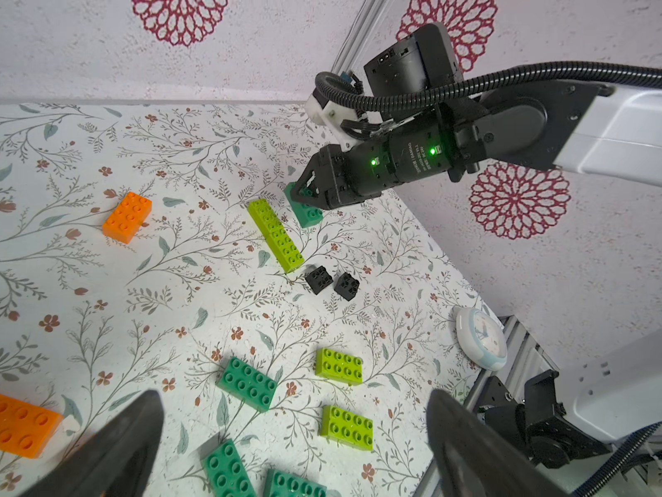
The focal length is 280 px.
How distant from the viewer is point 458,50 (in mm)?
631

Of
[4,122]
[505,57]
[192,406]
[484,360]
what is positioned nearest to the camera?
[192,406]

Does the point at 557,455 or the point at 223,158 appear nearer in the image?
the point at 557,455

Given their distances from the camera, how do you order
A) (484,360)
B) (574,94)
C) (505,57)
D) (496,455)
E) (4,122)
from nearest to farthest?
(496,455) < (574,94) < (4,122) < (484,360) < (505,57)

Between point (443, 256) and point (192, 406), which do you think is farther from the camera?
point (443, 256)

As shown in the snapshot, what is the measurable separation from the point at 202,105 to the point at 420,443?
2.232 feet

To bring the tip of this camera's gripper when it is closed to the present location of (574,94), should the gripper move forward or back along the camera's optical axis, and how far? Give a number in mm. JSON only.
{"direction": "forward", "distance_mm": 117}

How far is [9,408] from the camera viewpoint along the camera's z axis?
20.2cm

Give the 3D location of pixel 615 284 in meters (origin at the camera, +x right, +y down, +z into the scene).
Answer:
(0.521, 0.062, 0.583)

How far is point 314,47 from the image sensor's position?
0.696m

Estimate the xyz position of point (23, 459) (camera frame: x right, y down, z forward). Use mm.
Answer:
(-261, 168, 206)

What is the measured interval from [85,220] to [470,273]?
0.791 m

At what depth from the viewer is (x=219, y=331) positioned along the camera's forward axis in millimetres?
342

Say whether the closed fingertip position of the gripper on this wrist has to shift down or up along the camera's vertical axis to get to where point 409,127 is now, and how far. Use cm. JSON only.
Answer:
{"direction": "up", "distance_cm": 15.9}

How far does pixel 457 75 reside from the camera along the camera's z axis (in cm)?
25.2

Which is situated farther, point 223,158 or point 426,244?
point 426,244

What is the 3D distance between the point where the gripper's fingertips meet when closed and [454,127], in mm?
244

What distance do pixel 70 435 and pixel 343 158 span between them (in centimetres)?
37.5

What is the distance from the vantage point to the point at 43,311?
0.259 m

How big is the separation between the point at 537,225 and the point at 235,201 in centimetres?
61.4

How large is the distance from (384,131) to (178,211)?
1.008 feet

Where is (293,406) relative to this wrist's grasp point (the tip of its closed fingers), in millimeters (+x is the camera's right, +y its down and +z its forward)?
(-38, 135, 250)

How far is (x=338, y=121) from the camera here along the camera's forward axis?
1.074 feet

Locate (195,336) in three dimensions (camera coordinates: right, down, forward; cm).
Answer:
(-16.8, 10.0, 32.5)

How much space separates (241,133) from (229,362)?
17.02 inches

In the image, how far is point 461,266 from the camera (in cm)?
75.7

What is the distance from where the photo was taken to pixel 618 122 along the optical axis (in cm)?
20.9
